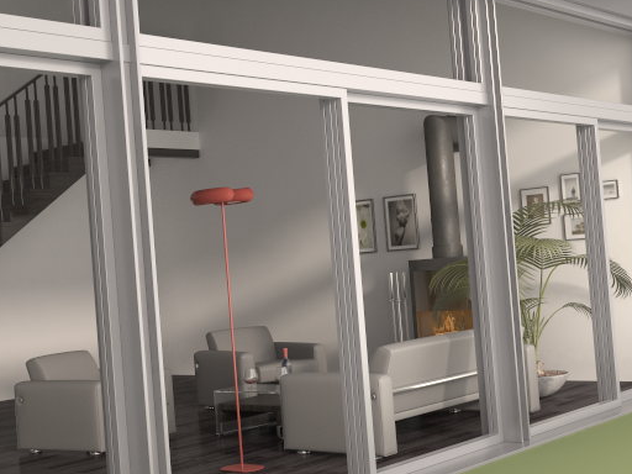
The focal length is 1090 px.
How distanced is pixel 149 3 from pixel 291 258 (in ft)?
13.0

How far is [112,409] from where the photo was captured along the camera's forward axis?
4703mm

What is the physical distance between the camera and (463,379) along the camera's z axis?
7.91 meters

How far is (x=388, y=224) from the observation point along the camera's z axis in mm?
11733

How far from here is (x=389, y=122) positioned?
38.4 feet

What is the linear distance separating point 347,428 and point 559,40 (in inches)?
225

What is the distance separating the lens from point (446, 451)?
6737 millimetres

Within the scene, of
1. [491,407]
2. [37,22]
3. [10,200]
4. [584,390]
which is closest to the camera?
[37,22]

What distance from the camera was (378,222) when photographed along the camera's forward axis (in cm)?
1182

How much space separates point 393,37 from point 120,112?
24.0ft

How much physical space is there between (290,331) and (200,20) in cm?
397

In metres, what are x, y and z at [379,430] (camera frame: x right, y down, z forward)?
(0.39, 1.21, 6.94)

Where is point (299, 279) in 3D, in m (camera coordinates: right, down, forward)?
(-0.19, 0.49, 12.51)

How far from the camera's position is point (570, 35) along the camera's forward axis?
34.3ft

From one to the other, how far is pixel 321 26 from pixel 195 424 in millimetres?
5077

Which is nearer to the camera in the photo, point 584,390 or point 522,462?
point 522,462

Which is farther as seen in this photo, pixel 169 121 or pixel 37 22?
pixel 169 121

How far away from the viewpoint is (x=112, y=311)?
472 cm

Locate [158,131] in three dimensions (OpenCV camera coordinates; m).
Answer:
(-1.87, -1.25, 12.88)

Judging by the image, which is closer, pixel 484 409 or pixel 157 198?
pixel 484 409

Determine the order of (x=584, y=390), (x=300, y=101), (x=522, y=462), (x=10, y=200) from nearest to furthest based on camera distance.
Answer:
(x=522, y=462)
(x=584, y=390)
(x=10, y=200)
(x=300, y=101)

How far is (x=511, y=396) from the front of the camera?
7248mm

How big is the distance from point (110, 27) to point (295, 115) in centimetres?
779
